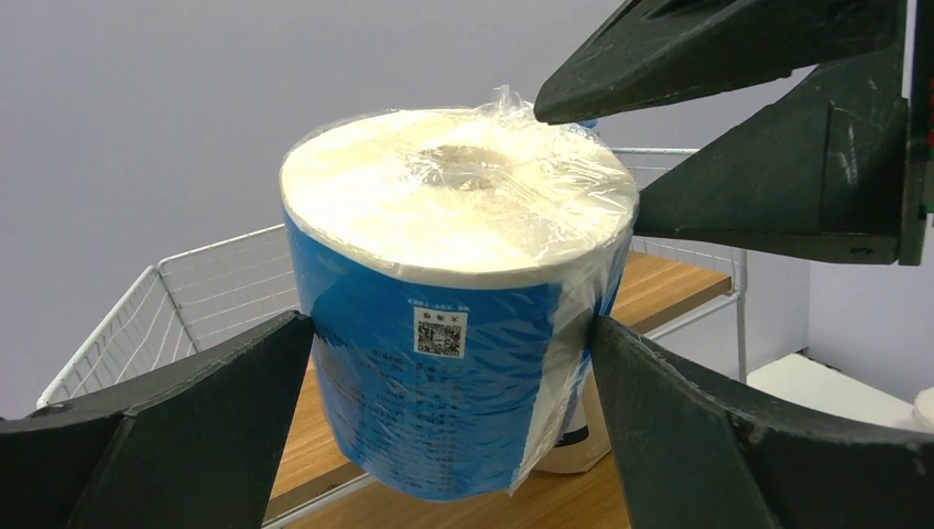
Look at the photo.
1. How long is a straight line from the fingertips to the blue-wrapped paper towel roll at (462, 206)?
1.7 inches
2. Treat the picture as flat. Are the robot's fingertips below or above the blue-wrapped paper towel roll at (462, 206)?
below
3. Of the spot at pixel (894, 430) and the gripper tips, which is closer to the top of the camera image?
the gripper tips
